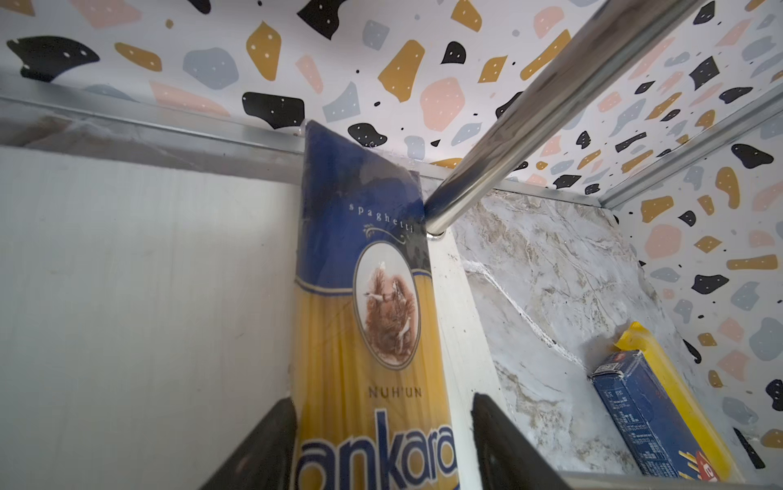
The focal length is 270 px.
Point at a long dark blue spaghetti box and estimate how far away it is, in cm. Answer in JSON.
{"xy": [664, 448], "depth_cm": 26.7}
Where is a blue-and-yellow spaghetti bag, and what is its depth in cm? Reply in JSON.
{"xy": [371, 400], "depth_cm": 10.6}
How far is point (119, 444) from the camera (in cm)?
9.5
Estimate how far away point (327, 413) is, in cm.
9.8
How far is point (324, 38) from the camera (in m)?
0.228
